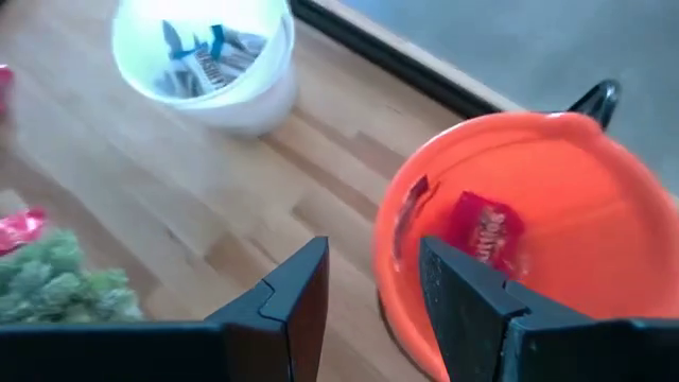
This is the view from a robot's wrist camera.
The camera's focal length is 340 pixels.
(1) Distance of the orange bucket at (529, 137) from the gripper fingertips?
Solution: ~0.157 m.
